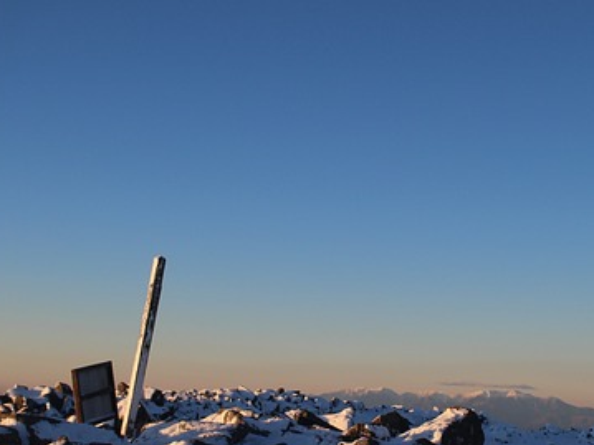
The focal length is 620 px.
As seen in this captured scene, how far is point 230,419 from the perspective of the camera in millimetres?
12412

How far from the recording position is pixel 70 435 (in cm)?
1261

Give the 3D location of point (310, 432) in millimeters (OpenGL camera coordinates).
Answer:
(298, -4440, -12922)

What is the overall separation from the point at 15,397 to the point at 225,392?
7384 mm

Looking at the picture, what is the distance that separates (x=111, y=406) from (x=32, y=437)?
144 inches

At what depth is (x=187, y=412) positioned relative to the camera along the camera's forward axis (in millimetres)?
19620

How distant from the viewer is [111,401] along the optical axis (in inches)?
633

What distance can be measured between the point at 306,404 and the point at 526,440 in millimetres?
7800

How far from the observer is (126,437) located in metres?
14.3

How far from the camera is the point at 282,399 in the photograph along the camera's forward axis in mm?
23006

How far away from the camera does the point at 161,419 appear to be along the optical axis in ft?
58.0

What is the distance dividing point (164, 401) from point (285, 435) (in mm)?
10056

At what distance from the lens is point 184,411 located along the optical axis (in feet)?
65.2

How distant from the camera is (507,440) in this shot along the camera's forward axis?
60.6 ft

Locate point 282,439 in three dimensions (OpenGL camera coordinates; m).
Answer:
(-0.27, -4.28, -12.13)

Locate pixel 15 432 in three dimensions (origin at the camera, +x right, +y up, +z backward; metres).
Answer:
(-5.42, -4.13, -12.47)
